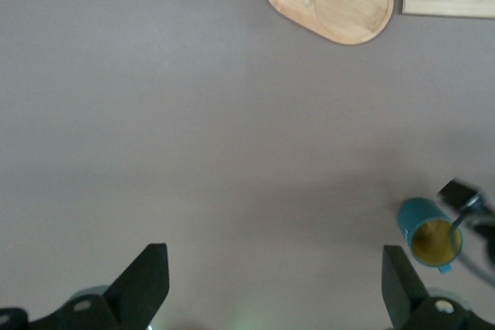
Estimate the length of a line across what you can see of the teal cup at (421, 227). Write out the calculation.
Real size ~ 11.6 cm
Opposite edges: (401, 205), (452, 260)
Size in the image = sqrt((452 - 401)**2 + (260 - 205)**2) = 75 px
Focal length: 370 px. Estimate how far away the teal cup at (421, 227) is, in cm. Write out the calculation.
Distance = focal length * real size / size in the image = 370 * 11.6 / 75 = 57.2 cm
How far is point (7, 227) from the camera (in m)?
0.68
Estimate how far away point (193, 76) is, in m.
0.62
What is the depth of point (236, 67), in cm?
62.0
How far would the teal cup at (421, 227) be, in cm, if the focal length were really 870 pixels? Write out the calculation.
Distance = focal length * real size / size in the image = 870 * 11.6 / 75 = 134.6 cm
